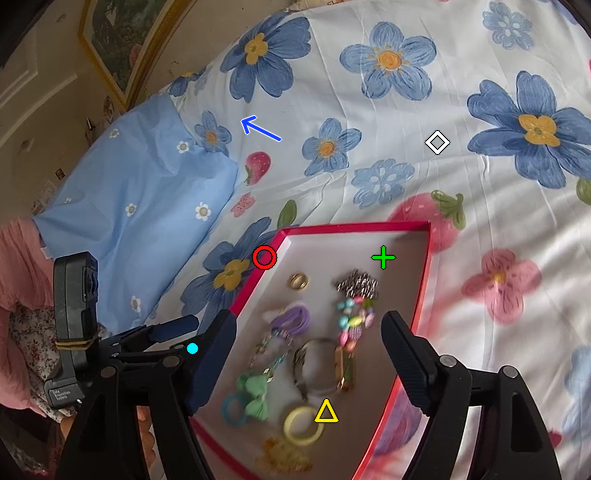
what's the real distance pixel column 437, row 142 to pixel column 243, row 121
roughly 479 millimeters
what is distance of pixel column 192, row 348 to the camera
roughly 80 millimeters
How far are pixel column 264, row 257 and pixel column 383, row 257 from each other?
roughly 159 millimeters
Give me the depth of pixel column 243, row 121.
roughly 582 millimeters
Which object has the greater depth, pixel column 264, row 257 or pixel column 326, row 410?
pixel column 264, row 257
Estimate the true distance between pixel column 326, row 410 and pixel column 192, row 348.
roughly 147 millimeters
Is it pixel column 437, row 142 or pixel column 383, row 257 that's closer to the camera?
pixel column 383, row 257
